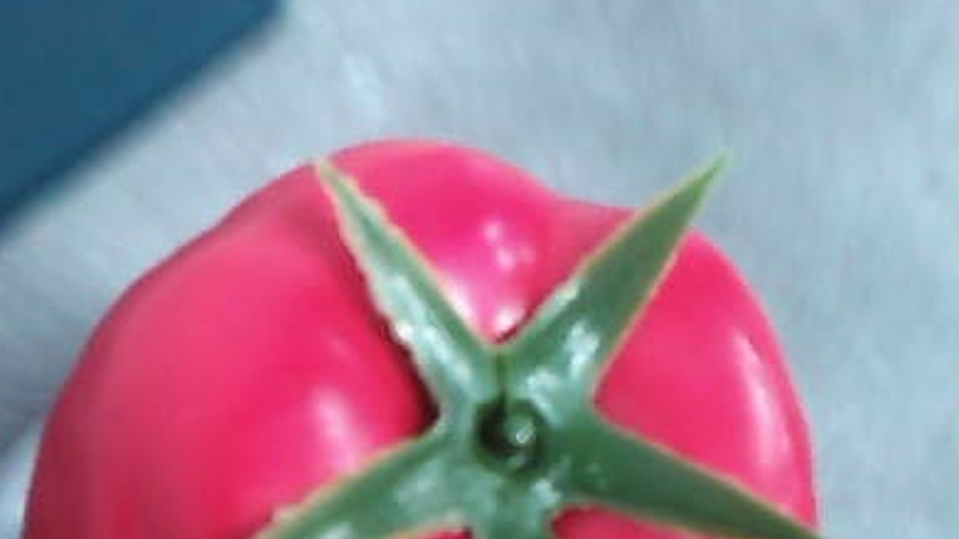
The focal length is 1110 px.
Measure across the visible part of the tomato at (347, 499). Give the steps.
Real size: about 7.1 cm
Opposite edges: (30, 499), (812, 499)
Size in the image = 812 - 30 = 782 px
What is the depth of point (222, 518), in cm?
8.9
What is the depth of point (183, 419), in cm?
9.3
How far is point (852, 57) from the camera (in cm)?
41.0
